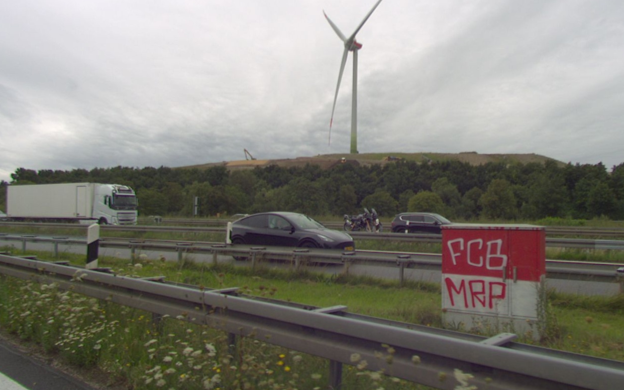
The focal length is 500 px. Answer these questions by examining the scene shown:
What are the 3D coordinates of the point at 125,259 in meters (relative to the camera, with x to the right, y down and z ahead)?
(-5.75, 1.93, 15.82)

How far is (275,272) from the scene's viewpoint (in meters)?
11.9

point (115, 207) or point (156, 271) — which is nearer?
point (156, 271)

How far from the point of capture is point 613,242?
28.9 meters

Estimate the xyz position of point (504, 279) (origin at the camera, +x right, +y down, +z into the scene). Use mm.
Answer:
(2613, 1112, 6675)

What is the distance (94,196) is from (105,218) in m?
2.01

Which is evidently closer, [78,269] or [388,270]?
[388,270]

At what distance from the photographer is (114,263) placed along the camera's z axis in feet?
50.9

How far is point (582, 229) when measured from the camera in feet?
99.7

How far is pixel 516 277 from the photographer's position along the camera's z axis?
655 centimetres

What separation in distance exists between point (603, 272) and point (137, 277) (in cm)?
1074

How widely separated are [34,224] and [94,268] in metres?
30.3

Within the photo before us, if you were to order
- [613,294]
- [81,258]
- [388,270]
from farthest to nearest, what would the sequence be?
1. [81,258]
2. [388,270]
3. [613,294]

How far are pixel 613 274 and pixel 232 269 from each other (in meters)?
8.49

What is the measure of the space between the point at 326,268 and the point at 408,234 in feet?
41.7

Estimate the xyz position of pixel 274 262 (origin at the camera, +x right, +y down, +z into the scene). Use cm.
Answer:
(-88, 154, 1172)

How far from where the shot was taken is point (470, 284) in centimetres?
1166

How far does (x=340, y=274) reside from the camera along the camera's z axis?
39.1ft

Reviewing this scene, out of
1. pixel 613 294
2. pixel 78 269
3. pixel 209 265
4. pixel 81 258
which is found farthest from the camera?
pixel 81 258

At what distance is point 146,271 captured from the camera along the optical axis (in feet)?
45.9

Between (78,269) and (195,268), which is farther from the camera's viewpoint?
(78,269)

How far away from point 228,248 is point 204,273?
913 millimetres

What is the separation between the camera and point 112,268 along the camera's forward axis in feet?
49.3
